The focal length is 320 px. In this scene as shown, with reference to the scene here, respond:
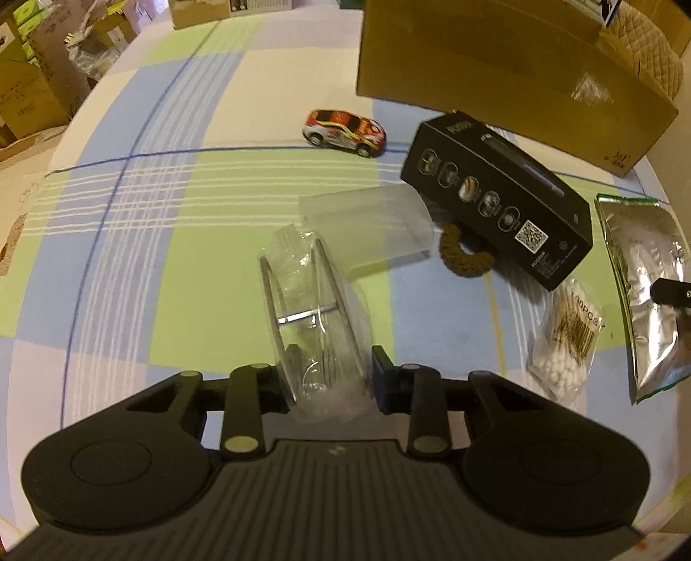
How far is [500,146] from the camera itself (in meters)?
0.180

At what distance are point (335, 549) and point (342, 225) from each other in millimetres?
152

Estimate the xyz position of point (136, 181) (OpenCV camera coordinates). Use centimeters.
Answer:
(-16.4, -7.6, 21.9)

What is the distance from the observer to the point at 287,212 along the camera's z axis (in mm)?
212

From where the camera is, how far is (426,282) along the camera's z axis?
196 millimetres

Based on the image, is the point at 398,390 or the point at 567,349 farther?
the point at 567,349

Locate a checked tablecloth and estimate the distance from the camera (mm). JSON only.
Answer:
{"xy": [181, 207], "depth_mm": 211}

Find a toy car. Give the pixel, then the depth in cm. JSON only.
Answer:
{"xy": [345, 131], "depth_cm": 22.5}

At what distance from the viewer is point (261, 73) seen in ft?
0.912

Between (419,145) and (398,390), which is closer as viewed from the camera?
(398,390)

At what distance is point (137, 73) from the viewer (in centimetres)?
28.4

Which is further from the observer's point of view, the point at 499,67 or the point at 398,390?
the point at 499,67

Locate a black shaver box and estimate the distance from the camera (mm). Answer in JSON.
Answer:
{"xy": [496, 199], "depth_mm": 165}

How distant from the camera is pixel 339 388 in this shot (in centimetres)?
11.8

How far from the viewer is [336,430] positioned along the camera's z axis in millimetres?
153

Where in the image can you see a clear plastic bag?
[317, 319]

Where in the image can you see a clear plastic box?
[367,228]

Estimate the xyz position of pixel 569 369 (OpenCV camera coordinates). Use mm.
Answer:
(137, 56, 148)

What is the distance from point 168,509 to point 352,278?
0.545 ft

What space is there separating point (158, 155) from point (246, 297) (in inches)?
6.24

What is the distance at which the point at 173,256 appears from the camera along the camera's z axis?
0.195 m

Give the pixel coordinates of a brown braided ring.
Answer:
(464,256)

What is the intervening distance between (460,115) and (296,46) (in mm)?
229
